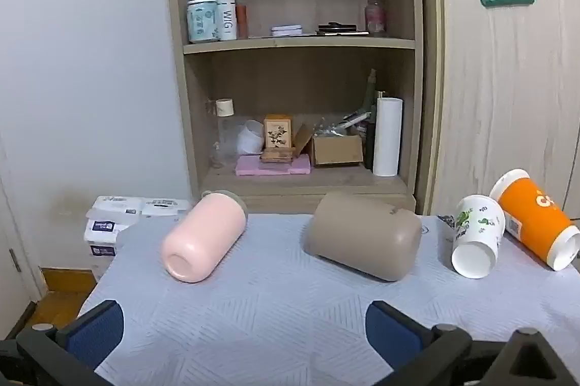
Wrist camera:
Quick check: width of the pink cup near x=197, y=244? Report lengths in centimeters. 5.9
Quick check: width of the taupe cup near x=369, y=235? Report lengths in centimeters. 7.3
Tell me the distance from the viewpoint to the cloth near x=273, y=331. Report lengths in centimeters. 32.7
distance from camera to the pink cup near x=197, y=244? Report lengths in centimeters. 37.5
